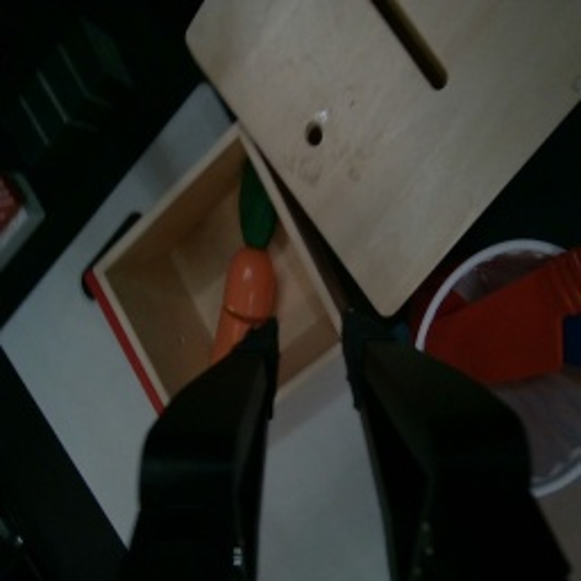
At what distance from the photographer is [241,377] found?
0.314 ft

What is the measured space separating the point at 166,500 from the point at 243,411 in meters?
0.021

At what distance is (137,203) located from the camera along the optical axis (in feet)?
0.986

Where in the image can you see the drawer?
(164, 268)

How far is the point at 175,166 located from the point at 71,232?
0.111 metres

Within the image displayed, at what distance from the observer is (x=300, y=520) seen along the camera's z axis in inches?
11.43

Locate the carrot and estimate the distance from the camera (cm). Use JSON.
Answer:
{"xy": [243, 291], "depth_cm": 24.9}

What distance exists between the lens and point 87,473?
1.092ft

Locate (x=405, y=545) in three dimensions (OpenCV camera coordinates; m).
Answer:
(0.032, 0.053, 0.098)

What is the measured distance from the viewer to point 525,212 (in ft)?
0.780

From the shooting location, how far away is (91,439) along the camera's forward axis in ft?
1.078

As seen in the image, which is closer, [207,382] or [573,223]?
[207,382]

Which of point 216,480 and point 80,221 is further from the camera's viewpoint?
point 80,221

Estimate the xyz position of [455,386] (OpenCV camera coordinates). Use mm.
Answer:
(39, 17, 85)

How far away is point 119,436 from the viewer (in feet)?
1.057

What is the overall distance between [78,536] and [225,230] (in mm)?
270

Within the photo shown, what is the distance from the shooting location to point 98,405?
324mm

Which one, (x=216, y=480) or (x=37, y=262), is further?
(x=37, y=262)

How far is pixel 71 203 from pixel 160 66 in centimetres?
12.0
